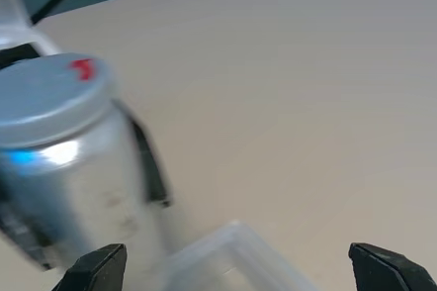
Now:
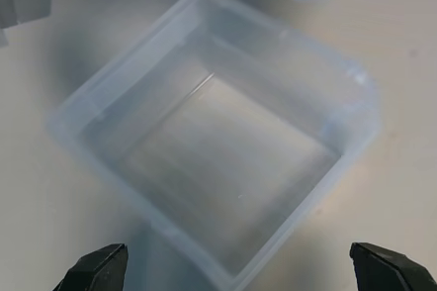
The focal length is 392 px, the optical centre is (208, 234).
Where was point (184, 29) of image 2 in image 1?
[223, 227]
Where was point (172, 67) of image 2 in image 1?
[209, 253]
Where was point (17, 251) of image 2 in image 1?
out of view
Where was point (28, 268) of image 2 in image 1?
out of view
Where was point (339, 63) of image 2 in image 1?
[324, 279]
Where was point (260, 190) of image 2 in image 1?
out of view
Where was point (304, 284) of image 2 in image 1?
out of view
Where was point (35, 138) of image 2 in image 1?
hidden
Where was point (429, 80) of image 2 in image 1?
out of view
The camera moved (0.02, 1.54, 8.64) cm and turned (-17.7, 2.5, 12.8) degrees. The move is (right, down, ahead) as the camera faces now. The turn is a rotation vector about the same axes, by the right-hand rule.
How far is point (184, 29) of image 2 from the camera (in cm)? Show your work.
Same point in image 1: (223, 227)
Lens distortion: small
With the camera's turn undone = (223, 227) rotated by (17.7, -2.5, -12.8) degrees = (190, 101)
Shift in y = 101 - 29 = 72 px
Pixels from centre = 101 - 234 = -133 px
Depth = (focal length * move down - pixels from centre * move ahead) / shift = (392 * 1.54 - (-133) * 8.64) / 72 = (603.68 - (-1149.12)) / 72 = 1752.8 / 72 = 24.3 cm
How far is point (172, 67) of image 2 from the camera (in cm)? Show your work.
Same point in image 1: (209, 253)
Lens distortion: small
With the camera's turn undone = (209, 253) rotated by (17.7, -2.5, -12.8) degrees = (182, 132)
Shift in y = 132 - 67 = 65 px
Pixels from centre = 132 - 234 = -102 px
Depth = (focal length * move down - pixels from centre * move ahead) / shift = (392 * 1.54 - (-102) * 8.64) / 65 = (603.68 - (-881.28)) / 65 = 1484.96 / 65 = 22.8 cm
